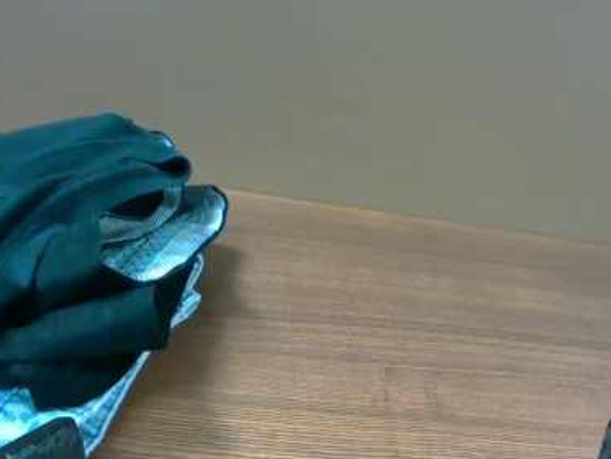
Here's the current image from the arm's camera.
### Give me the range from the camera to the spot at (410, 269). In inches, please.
I'd say 20.3 in.

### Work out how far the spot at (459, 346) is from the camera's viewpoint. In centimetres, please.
41.6 cm or so.

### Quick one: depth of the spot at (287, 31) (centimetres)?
Maybe 54.3 cm.

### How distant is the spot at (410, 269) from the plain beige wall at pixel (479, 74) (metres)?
~0.222 m

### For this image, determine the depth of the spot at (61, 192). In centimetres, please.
Roughly 30.1 cm.

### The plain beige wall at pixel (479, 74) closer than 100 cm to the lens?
Yes

